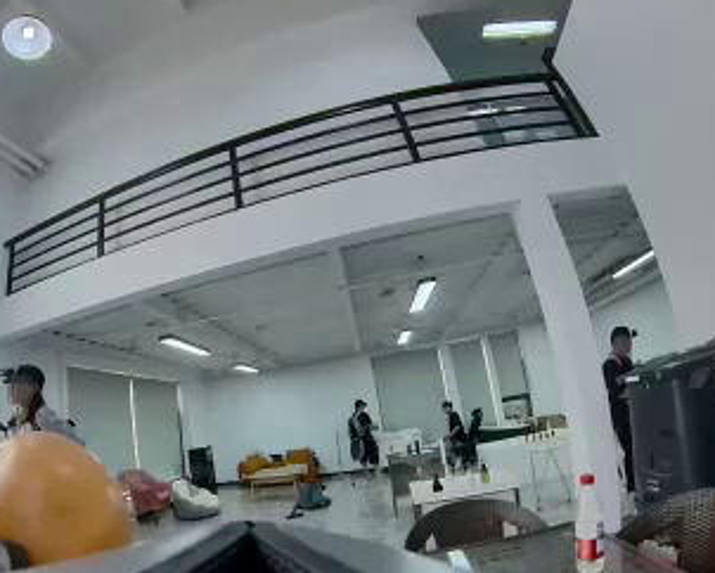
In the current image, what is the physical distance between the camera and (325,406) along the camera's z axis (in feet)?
19.11

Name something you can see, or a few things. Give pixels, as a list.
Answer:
- bottle (590, 519)

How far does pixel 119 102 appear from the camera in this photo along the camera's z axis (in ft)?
11.23

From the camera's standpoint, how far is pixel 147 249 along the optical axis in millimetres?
2613

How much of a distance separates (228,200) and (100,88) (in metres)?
2.71

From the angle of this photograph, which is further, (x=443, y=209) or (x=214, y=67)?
(x=214, y=67)

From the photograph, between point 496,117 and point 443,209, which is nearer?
point 443,209

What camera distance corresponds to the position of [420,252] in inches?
146.68

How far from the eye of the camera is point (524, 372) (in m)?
6.48

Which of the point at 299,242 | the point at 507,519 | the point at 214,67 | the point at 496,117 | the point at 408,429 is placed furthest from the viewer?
the point at 408,429

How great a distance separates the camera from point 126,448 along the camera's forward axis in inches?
170.65

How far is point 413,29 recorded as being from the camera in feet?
11.70

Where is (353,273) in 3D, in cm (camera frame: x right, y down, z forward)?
(-3.3, -13.9, 387.6)

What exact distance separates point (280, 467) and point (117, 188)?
493.3cm

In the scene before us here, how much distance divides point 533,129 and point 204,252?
9.613 ft

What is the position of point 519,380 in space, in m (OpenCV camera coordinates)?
(2.999, 1.598, 6.425)

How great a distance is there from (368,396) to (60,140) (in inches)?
231.31

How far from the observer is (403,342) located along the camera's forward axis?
6103mm
